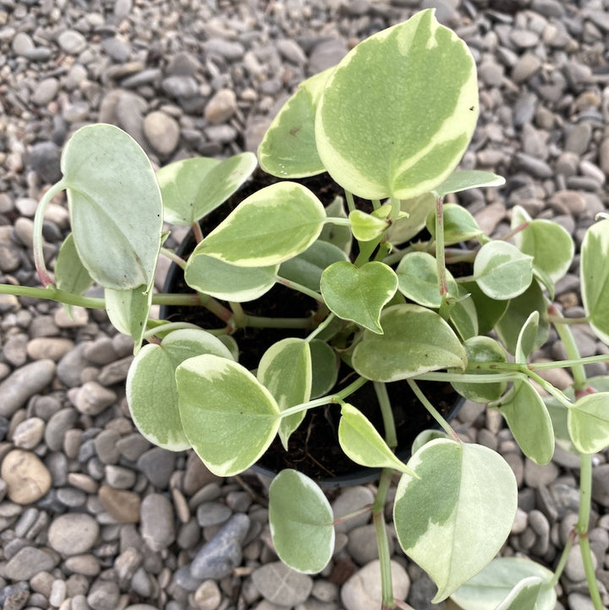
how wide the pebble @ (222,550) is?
1.8 centimeters

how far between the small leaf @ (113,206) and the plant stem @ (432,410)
13.9 centimeters

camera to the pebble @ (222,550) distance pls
44.1 centimeters

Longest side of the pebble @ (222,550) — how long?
3.8 centimeters

